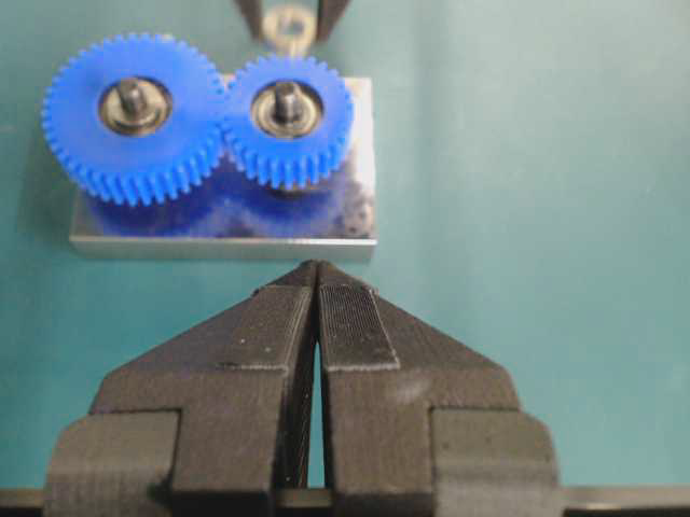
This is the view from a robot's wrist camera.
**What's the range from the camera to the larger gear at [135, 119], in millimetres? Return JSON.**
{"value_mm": 307}

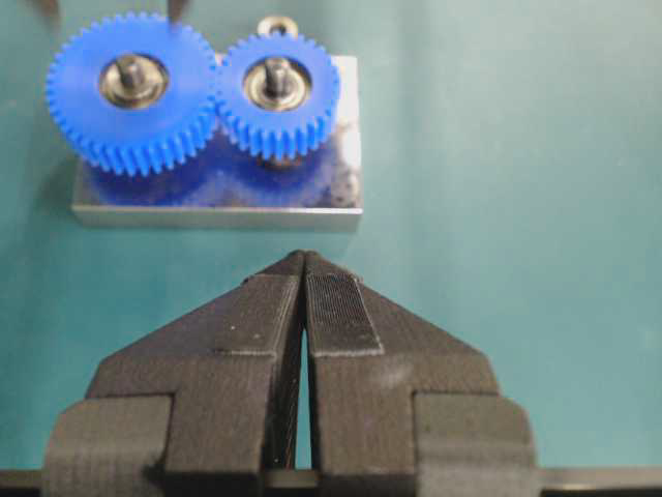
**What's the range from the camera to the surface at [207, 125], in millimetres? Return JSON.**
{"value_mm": 318}

